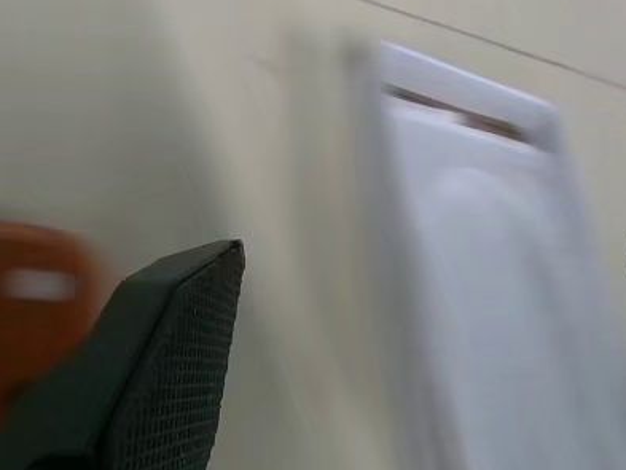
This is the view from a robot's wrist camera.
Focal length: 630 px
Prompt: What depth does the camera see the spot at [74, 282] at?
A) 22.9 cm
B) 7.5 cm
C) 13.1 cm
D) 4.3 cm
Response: C

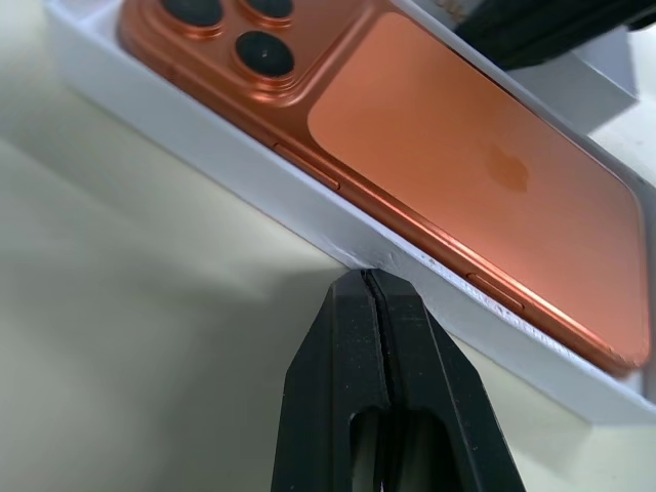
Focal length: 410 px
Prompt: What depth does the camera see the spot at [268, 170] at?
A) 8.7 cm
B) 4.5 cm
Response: A

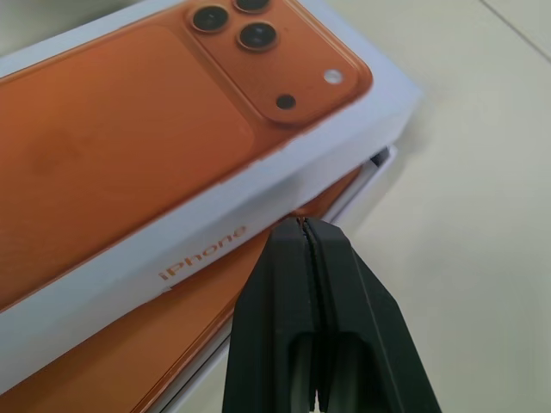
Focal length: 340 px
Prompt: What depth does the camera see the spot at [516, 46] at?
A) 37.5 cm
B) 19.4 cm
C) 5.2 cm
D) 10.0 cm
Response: B

